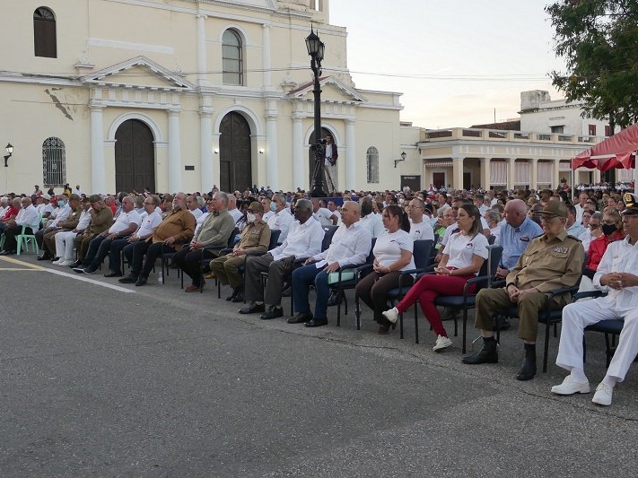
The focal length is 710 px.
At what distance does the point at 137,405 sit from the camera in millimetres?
5594

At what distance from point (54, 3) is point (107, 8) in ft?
8.48

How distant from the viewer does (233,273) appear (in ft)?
34.5

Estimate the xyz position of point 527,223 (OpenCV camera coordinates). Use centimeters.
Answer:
(246, -18, 834)

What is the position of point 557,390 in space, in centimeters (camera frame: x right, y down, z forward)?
(194, 123, 573)

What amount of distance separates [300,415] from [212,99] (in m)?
33.2

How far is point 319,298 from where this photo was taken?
28.9 feet

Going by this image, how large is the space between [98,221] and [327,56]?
2973 centimetres

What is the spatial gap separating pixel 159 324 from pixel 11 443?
412 centimetres

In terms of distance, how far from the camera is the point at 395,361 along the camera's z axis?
6.89 meters

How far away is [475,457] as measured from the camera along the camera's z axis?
4.44 meters

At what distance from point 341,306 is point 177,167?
26839 millimetres

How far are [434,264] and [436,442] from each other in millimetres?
4479

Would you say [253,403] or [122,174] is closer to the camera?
[253,403]

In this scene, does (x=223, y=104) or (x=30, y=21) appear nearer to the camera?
(x=30, y=21)

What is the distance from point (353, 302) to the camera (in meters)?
10.7

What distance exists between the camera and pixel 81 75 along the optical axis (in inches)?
1274

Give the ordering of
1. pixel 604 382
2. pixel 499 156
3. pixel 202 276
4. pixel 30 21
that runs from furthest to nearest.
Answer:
pixel 499 156 → pixel 30 21 → pixel 202 276 → pixel 604 382

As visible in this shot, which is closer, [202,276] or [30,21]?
[202,276]

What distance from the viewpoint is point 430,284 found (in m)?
7.41

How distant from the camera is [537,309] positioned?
6.27 meters

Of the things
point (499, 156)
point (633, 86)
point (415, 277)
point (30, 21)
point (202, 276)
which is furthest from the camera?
point (499, 156)

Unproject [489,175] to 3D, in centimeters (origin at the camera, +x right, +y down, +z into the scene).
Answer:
(1182, -442, 4901)
